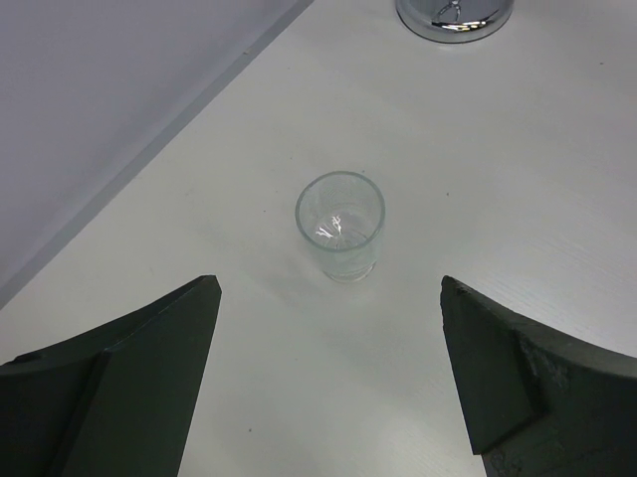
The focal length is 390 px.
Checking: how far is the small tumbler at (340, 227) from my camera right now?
Around 360 mm.
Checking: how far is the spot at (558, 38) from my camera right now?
Around 466 mm.
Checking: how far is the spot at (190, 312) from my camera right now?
Around 121 mm.
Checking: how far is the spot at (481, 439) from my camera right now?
Around 107 mm.
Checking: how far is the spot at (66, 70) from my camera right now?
Around 372 mm.
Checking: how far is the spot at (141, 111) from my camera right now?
Around 463 mm.
